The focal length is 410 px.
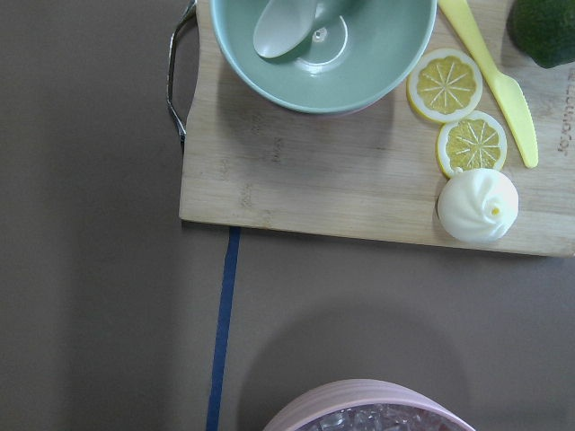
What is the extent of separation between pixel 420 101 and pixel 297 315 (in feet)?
0.65

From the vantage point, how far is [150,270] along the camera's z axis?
33.5 centimetres

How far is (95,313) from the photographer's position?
1.099 ft

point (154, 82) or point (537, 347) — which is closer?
point (154, 82)

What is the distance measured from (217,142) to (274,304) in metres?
0.14

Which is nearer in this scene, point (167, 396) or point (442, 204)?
point (442, 204)

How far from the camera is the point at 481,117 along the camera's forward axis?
33.1cm

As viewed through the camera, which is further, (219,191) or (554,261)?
(554,261)

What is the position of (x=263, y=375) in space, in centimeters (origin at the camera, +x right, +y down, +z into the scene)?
(-2.0, 13.5, 34.6)

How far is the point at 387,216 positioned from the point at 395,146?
5.6 cm

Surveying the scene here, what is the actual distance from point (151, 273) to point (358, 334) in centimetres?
17.9

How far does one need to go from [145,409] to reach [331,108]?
0.28 m

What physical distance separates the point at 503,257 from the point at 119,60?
13.87 inches

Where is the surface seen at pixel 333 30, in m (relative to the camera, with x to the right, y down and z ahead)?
(0.034, -0.133, 0.302)

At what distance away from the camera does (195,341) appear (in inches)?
13.42

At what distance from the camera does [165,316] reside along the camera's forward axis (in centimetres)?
33.8

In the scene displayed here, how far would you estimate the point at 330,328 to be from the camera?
0.35m

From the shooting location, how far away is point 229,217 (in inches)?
12.84

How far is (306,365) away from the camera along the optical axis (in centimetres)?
34.7

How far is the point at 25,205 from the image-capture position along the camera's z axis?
32.6 centimetres

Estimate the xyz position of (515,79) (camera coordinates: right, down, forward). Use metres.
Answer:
(0.183, -0.108, 0.333)
